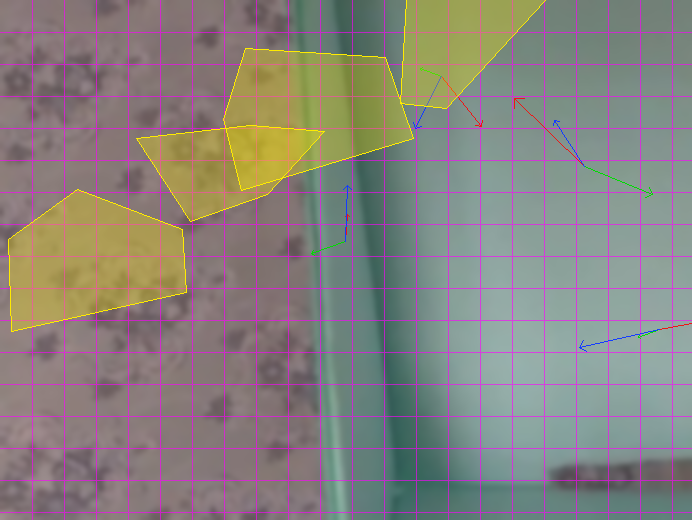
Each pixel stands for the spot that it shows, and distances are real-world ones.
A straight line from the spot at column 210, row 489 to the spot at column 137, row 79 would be 0.199 m long.
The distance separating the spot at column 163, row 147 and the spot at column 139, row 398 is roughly 0.120 m.
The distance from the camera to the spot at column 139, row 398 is 0.482 m.
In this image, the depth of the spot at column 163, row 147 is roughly 0.499 m.
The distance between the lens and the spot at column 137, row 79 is 0.498 m.
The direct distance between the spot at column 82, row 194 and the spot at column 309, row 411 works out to 0.152 m.
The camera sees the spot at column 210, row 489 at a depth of 0.490 m.
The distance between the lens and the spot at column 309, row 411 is 0.512 m.
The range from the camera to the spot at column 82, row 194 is 0.482 m.
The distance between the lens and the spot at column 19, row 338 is 0.465 m.
